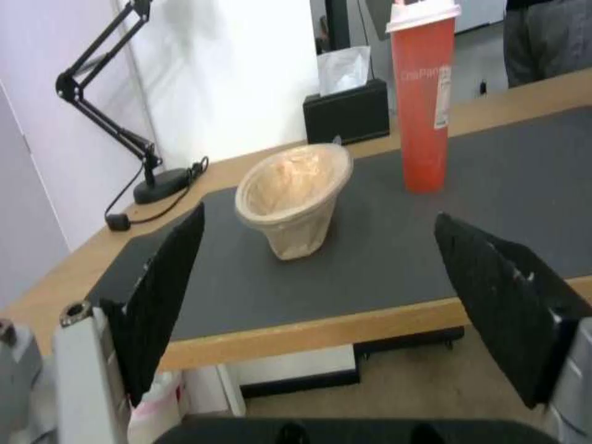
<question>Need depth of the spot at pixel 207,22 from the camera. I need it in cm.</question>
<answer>Close to 82.9 cm.</answer>
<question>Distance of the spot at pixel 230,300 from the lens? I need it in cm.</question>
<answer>The camera is 33.9 cm from the spot at pixel 230,300.</answer>
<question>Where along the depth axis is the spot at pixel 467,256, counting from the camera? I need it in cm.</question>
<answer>Somewhere near 10.3 cm.</answer>
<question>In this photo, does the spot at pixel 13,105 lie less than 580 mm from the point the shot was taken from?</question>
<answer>no</answer>
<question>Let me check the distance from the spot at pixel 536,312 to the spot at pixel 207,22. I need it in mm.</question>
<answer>It's about 925 mm.</answer>
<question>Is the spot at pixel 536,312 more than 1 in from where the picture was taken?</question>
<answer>yes</answer>
